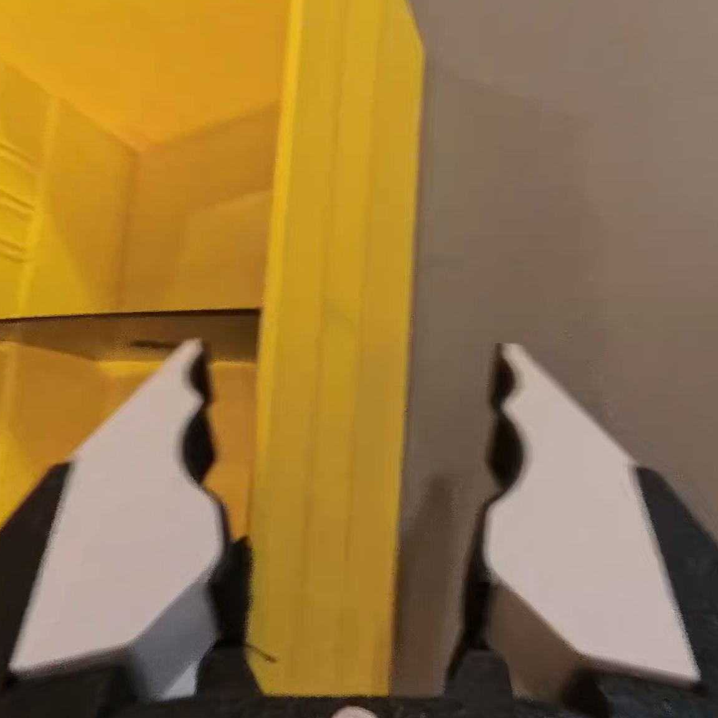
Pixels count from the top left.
| distance camera to the spot at pixel <316, 83> (cm) | 13.2 |
| true distance the spot at pixel <434, 6> to the spot at pixel <36, 565> (cm) | 25.6 |
| the spot at pixel <342, 624> distance to camera (cm) | 13.1 |
